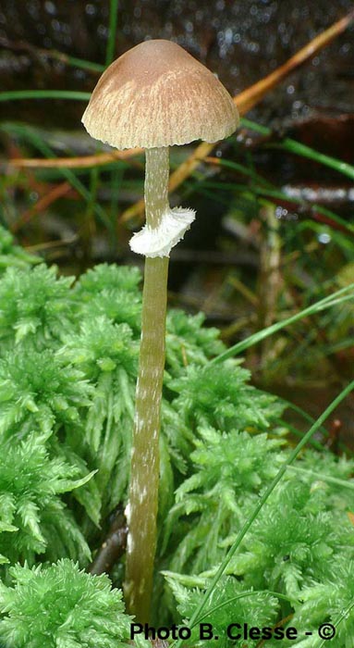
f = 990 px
Taking depth into account, the mushroom near <156, 123> and the brown mushroom cap near <158, 101> are 0.3 cm apart.
From the viewpoint of this photo, the brown mushroom cap is 12.4 cm away.
The segment joining the point at <222, 501> and the point at <250, 467> has a length of 0.7 cm.
From where the picture was taken, the mushroom is about 12.3 cm away.
From the viewpoint of this photo, the point at <222, 501> is 15.4 cm away.
Of the point at <213, 447> and the point at <206, 130>, the one nearer the lens is the point at <206, 130>.
Seen from the camera, the point at <250, 467> lies at a depth of 15.4 cm.
